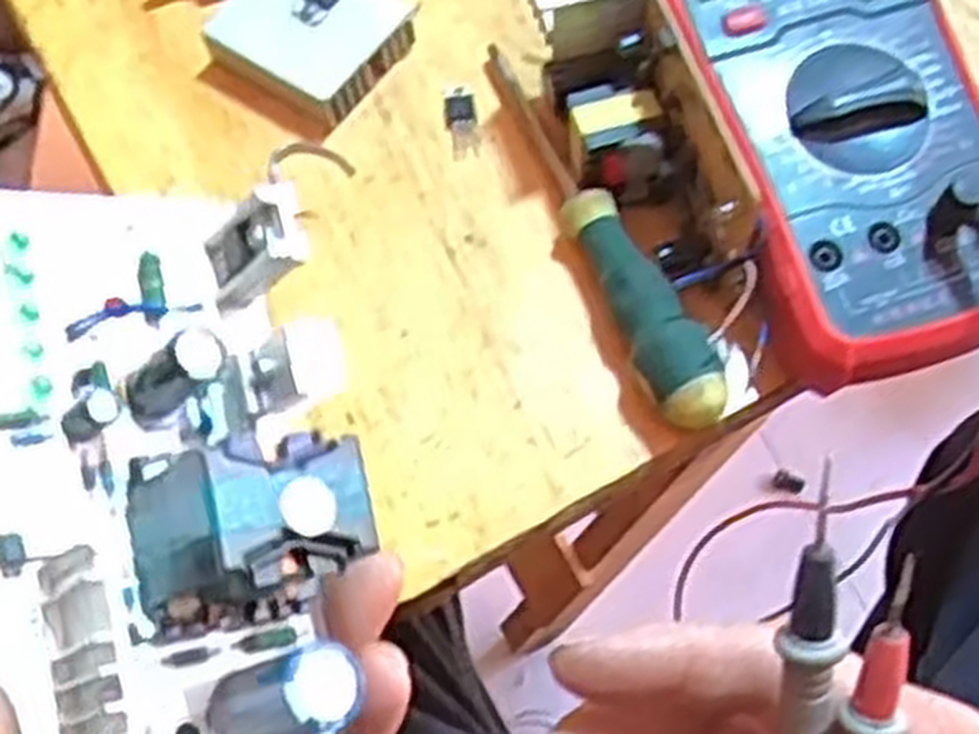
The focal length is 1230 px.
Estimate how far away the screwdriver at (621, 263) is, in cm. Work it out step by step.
Opposite edges: (494, 47), (714, 425)
Actual size across the view ≈ 13.8 cm
Size in pixels = √((714 - 494)² + (425 - 47)²) = 437 px
Depth = focal length · actual size / size in pixels = 1230 · 13.8 / 437 = 38.8 cm
